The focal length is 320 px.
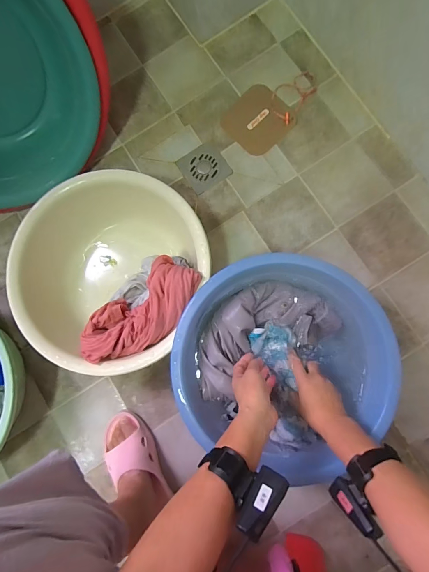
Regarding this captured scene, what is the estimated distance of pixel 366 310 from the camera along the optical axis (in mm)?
518

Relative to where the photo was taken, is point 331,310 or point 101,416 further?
point 101,416

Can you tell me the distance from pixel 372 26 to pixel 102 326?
0.760 metres

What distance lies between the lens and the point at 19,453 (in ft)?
2.224

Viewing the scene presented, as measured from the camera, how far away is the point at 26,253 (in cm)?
61.8

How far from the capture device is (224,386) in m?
0.560

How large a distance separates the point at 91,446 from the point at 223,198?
2.037 ft

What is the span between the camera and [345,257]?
0.686m

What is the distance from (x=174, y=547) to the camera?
30.3 centimetres

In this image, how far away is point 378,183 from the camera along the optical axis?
70.1 cm

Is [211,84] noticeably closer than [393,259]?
No

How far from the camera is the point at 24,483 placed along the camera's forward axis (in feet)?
1.194

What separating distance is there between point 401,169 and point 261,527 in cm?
72.3

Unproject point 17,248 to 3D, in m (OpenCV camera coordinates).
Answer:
(-0.381, -0.072, 0.611)

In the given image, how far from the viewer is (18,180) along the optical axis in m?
0.732

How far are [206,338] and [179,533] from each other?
297 mm

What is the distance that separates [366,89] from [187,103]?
40.5 centimetres

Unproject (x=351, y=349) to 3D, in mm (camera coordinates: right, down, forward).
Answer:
(249, 116, 576)

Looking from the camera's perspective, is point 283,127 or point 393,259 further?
point 283,127

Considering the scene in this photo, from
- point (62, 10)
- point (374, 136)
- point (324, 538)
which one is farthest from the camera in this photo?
point (374, 136)

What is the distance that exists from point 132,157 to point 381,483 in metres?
0.774

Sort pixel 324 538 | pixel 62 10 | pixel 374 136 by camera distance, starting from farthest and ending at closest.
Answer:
1. pixel 374 136
2. pixel 324 538
3. pixel 62 10

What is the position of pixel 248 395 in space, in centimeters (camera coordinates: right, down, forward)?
(4.8, 15.6, 44.8)
